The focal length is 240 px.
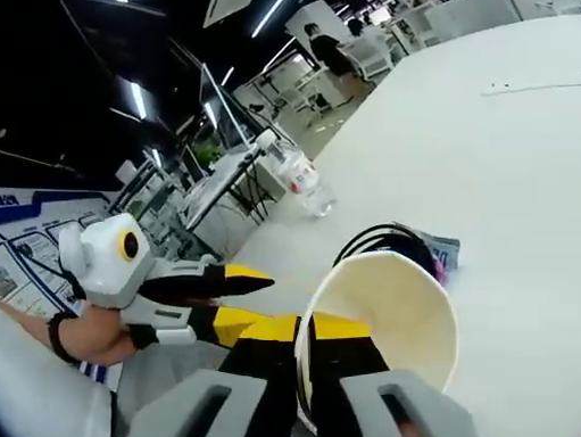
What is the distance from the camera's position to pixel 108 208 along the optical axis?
3.80 meters

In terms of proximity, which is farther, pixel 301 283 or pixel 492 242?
pixel 301 283

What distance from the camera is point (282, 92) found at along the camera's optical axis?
4.66 metres

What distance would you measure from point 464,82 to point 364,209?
1.336 ft

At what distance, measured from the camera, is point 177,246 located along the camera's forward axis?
3.74 m

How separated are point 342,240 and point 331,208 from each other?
3.46 inches

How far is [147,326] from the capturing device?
15.2cm

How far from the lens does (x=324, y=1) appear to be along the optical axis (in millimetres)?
3261

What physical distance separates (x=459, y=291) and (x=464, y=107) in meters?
0.36

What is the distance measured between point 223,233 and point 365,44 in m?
2.69

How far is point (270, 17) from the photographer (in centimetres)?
365.3

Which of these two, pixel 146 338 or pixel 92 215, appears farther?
pixel 92 215

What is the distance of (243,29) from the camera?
142.30 inches

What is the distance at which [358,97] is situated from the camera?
350.0cm

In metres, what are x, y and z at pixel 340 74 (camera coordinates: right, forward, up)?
(0.804, 3.337, 2.330)

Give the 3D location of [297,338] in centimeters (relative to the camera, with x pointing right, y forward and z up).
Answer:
(0.2, 8.2, -4.5)

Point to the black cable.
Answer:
[380,238]

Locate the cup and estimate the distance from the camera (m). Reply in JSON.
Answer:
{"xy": [391, 321], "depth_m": 0.118}

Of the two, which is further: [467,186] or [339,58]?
[339,58]
